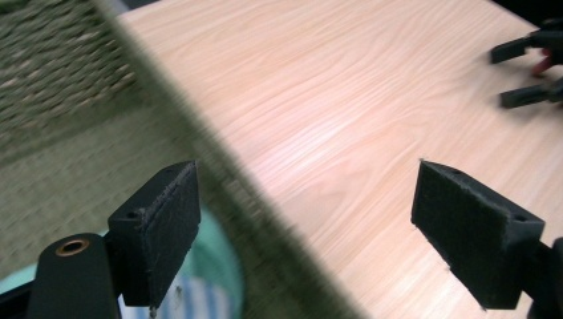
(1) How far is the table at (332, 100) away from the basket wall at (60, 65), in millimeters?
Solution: 269
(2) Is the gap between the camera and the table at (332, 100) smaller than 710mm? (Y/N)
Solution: Y
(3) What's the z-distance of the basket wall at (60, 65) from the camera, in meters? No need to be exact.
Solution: 0.25
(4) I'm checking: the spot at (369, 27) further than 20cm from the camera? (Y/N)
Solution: Y
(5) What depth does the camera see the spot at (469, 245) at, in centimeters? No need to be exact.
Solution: 7
